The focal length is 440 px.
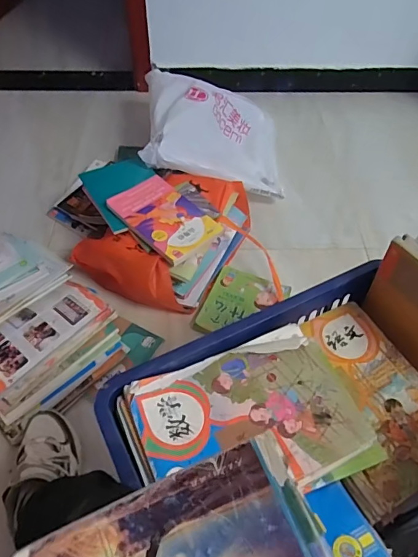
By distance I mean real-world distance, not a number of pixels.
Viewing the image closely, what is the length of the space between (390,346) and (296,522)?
44.8cm

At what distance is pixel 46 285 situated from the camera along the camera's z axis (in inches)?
39.26

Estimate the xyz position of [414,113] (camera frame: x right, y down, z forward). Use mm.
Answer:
(694, -557, 1484)

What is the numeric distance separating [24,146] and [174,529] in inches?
50.71

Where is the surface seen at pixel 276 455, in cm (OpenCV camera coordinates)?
(4.3, 11.2, 27.8)

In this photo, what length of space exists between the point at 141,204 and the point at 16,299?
1.137 ft

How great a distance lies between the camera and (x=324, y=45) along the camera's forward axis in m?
1.518

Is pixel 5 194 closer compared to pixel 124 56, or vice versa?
pixel 5 194

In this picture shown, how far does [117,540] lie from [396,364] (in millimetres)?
489

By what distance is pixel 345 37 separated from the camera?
4.915ft

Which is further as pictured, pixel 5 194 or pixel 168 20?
pixel 168 20

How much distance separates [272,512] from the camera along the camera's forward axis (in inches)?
10.81

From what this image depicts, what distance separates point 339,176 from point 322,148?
14.0 cm

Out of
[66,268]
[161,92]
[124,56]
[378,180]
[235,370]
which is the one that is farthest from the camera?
[124,56]

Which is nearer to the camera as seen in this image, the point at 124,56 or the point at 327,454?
the point at 327,454

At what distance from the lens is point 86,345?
876mm

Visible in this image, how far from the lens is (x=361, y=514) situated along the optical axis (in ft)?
1.627

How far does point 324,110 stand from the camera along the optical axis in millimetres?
1568

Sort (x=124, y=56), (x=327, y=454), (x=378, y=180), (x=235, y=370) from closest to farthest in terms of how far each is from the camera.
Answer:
(x=327, y=454) < (x=235, y=370) < (x=378, y=180) < (x=124, y=56)

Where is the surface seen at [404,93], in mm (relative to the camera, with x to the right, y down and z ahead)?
(736, -697, 1659)

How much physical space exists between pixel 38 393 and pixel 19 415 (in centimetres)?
4.9

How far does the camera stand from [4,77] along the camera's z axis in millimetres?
1655

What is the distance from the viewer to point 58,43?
1.873 m
